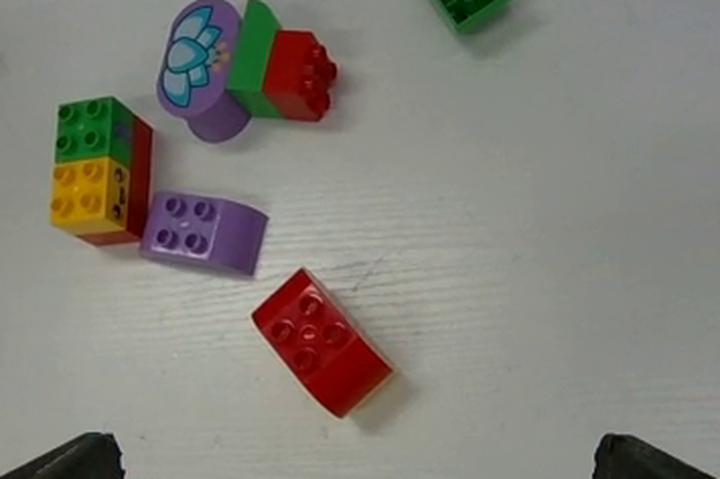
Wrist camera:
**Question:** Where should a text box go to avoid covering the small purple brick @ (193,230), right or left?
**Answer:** right

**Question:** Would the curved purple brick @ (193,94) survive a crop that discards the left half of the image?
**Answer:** no

